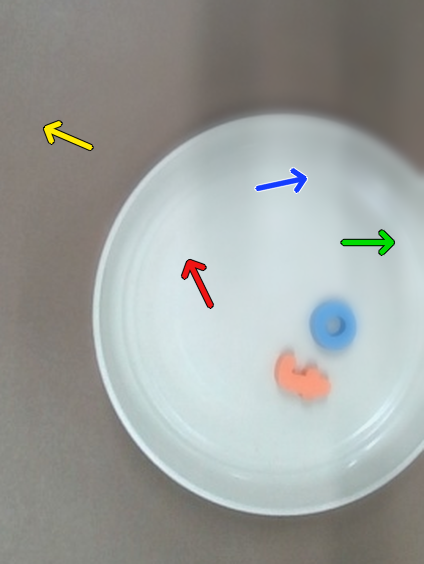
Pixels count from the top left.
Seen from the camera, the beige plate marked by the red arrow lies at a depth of 31.7 cm.
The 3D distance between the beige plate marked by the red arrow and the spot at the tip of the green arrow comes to 11.4 cm.
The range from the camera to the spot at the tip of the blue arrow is 32.6 cm.
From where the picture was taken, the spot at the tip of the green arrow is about 33.6 cm away.
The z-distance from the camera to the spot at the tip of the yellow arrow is 31.0 cm.
